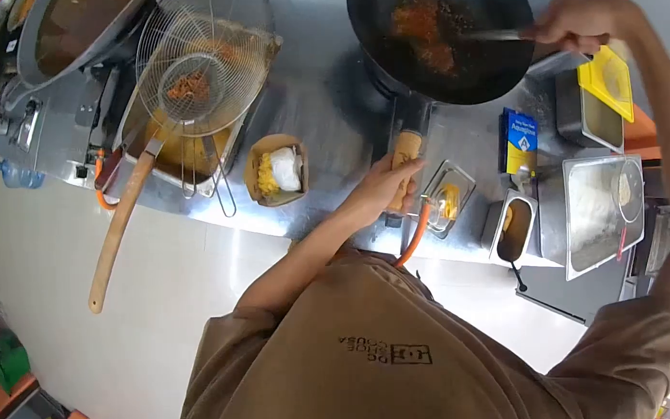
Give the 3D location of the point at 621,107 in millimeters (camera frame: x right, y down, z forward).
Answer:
(909, -322, 565)

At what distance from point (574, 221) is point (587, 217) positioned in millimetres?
78

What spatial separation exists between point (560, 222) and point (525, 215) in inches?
5.38

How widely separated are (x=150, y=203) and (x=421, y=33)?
0.724 meters

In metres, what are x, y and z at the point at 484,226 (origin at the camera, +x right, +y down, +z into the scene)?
(0.384, 0.048, 0.693)

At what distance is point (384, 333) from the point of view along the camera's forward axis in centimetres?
27.7

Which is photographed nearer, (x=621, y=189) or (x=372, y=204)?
(x=372, y=204)

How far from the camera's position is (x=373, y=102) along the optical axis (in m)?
0.667

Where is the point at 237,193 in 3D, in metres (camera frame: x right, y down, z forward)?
(-0.224, -0.033, 0.649)

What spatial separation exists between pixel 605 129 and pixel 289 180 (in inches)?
41.84

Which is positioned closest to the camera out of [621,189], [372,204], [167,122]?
[372,204]

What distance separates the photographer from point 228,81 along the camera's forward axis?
50.3 centimetres

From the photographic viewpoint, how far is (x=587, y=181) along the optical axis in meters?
0.718

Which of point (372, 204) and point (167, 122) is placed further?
point (167, 122)

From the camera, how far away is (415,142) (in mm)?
443

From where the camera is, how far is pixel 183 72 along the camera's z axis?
0.499m

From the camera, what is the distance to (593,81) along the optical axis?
0.555 metres

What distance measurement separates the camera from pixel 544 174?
0.674 metres

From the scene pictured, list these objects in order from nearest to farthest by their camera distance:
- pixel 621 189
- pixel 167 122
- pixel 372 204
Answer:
pixel 372 204, pixel 167 122, pixel 621 189

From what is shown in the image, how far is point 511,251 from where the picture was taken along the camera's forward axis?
65.0 cm

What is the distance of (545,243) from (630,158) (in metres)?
0.529

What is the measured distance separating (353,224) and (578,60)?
30.62 inches
